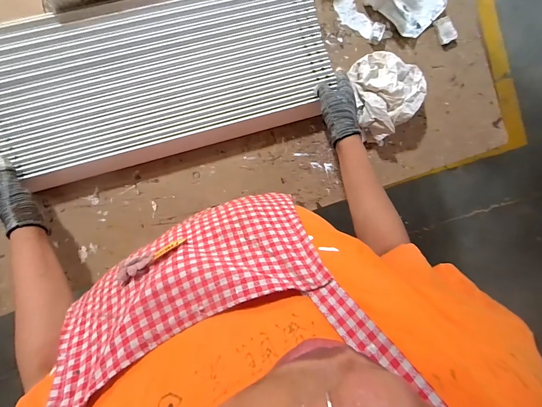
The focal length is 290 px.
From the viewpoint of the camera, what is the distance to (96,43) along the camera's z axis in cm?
55.4

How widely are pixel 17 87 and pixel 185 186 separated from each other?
0.35 metres

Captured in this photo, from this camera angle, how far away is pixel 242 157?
60.7 cm

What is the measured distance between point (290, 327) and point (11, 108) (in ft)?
2.14

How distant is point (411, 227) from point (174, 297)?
1.53m

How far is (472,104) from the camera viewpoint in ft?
2.18

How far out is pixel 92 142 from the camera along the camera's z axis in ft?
1.88

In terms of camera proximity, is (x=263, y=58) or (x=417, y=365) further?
(x=263, y=58)

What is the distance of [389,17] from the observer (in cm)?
63.1

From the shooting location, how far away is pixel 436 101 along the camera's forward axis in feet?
2.16

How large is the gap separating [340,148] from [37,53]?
58.8 cm

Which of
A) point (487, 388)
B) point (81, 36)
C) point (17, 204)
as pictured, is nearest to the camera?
point (487, 388)

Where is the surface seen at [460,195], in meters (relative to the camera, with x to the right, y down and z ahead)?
(1.093, -0.049, 1.646)

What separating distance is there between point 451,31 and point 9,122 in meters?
0.92

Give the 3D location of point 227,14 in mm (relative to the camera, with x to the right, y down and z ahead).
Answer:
(-90, -388, 587)

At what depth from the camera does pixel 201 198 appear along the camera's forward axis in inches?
23.53

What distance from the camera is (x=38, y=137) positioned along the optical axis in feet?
1.76

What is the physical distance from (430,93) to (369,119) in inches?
7.70

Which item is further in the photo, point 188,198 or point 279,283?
point 188,198

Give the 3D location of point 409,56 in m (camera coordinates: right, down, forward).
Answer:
(0.308, -0.327, 0.638)

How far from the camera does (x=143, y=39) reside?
1.881 ft

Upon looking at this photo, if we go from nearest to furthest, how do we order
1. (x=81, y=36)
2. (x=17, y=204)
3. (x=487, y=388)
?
(x=487, y=388), (x=17, y=204), (x=81, y=36)

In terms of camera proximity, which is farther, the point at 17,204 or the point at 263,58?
the point at 263,58
